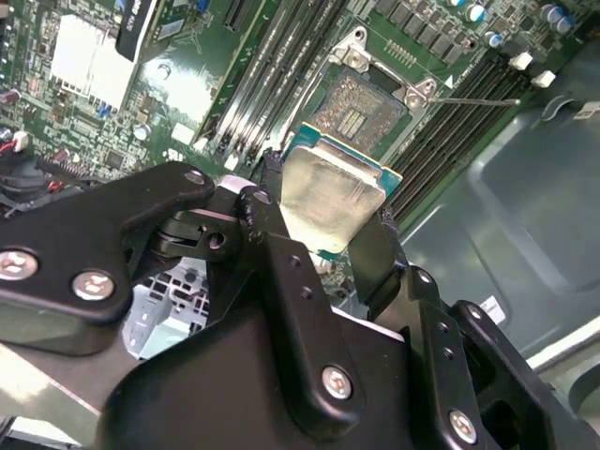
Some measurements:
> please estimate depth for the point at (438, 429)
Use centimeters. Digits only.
6.4
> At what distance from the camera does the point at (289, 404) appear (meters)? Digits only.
0.061
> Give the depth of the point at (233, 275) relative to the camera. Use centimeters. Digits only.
10.0
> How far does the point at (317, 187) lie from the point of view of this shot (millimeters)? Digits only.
142
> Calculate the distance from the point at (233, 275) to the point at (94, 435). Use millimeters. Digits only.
50
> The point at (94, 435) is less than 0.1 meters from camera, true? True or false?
true
